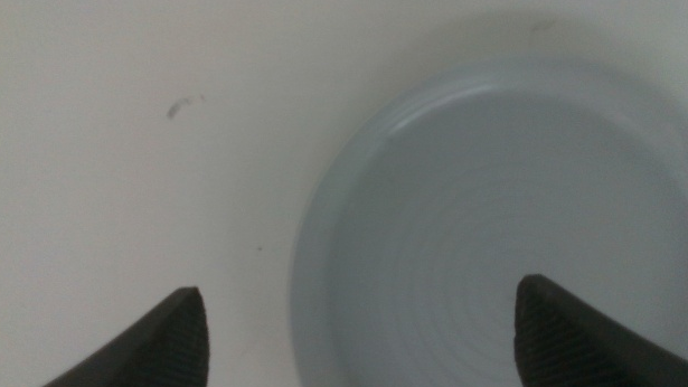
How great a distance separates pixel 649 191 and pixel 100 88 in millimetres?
233

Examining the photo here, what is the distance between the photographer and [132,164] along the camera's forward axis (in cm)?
20.4

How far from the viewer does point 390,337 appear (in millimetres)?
208

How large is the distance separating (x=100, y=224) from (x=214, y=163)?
0.05 meters

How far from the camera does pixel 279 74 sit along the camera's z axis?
20.9cm

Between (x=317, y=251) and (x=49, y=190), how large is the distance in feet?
0.35

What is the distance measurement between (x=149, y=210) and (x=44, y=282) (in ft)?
0.16

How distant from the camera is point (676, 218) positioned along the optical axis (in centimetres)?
21.8

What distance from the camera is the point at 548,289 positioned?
0.11 m

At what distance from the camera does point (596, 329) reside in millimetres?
90

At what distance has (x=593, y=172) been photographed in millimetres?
216

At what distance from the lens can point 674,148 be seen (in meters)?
0.22

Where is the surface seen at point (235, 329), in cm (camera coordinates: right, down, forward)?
(-4.4, 5.5, 20.5)

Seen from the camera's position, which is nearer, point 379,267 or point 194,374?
point 194,374

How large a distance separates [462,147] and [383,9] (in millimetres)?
67

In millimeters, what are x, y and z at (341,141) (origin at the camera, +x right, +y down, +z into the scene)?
(-1, -21, 209)

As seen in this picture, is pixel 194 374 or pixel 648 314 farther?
pixel 648 314

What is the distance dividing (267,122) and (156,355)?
0.428 feet

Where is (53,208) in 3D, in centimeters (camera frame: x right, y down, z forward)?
(-11.5, 0.6, 20.2)

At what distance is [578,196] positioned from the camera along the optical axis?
0.21 metres
